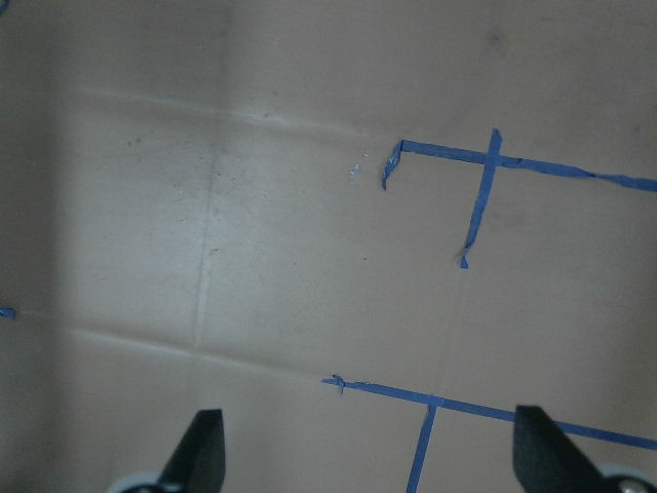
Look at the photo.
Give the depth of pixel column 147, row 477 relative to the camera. Roughly 21.3 inches
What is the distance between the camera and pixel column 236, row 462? Roughly 20.5 inches
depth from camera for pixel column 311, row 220 Roughly 18.0 inches
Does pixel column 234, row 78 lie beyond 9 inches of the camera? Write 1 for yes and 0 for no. 1
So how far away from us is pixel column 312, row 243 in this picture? Roughly 18.2 inches
